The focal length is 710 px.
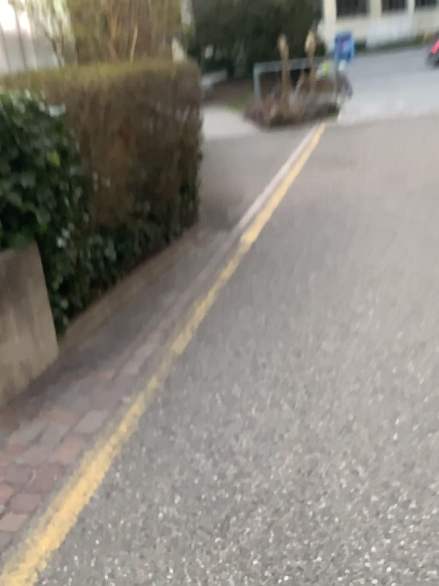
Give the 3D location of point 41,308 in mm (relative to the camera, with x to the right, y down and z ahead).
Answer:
(-905, 80, 3599)

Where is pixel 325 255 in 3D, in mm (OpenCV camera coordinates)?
(726, -255, 4868)

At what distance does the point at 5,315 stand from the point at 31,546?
1333 mm

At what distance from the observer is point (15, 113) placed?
344 centimetres

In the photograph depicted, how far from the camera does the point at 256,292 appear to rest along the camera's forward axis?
14.4 feet

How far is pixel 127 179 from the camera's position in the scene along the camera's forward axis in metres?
4.73

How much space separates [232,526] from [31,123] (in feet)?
7.33

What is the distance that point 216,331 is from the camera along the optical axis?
389cm

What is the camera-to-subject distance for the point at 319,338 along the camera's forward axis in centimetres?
360

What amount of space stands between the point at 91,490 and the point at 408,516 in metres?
1.11

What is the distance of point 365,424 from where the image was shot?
2.74 metres

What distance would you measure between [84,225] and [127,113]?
2.95 ft

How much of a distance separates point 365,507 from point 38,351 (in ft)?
6.40

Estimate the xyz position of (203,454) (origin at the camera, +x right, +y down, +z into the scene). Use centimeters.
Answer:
(-6, 61, 272)

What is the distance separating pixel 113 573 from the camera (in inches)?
83.8

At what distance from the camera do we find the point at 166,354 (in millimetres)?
3689

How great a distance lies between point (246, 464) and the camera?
8.55 ft
